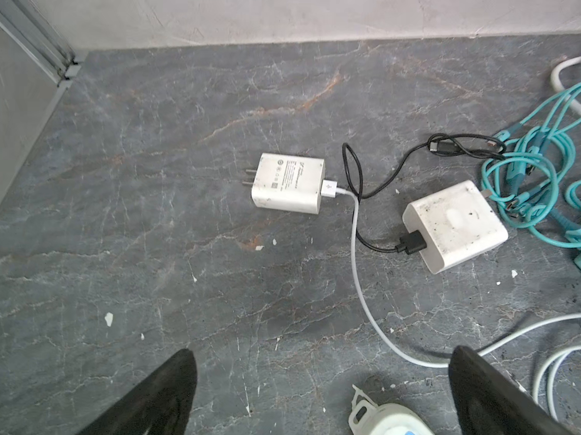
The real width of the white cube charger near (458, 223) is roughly 58 mm.
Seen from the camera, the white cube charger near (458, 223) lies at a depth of 199 mm.
